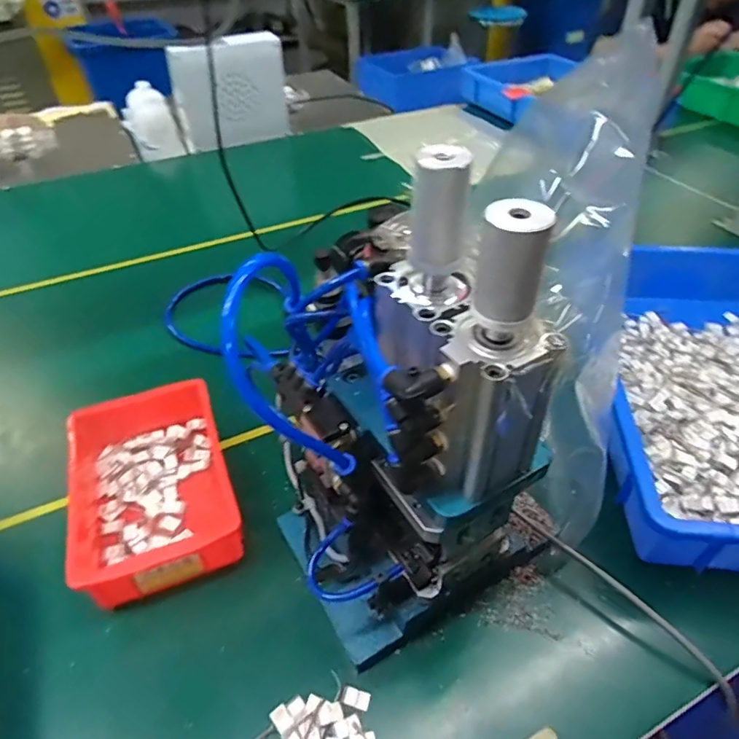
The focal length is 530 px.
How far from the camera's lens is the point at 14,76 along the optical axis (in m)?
2.068

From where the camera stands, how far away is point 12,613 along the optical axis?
43.7 centimetres

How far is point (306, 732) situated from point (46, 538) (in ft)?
0.933

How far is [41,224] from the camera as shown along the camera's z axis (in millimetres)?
1039

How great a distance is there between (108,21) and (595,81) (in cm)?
212.2

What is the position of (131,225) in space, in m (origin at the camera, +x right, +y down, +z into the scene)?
(-0.503, -0.305, 1.132)

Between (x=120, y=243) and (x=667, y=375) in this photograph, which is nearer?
(x=667, y=375)

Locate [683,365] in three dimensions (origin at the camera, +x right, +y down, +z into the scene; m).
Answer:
(0.367, -0.005, 0.626)

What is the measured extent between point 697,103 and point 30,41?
7.426ft

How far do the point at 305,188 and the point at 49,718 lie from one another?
1019mm

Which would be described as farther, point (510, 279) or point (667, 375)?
point (667, 375)

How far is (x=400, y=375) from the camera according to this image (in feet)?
0.870

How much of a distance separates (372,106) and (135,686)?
1269 mm

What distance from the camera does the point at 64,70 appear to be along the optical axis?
6.792 feet

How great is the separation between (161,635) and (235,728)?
9.5cm

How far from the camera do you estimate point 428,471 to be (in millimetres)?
313

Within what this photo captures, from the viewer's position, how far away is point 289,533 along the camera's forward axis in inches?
18.77

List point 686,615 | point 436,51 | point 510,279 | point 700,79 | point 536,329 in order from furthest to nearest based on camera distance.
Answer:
1. point 436,51
2. point 700,79
3. point 686,615
4. point 536,329
5. point 510,279

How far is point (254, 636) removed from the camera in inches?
16.60

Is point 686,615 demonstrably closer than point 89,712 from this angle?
No

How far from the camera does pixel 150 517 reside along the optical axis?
0.493 meters

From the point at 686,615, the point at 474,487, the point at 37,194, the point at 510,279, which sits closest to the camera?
the point at 510,279

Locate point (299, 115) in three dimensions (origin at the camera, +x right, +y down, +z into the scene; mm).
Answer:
(-174, -627, 1321)
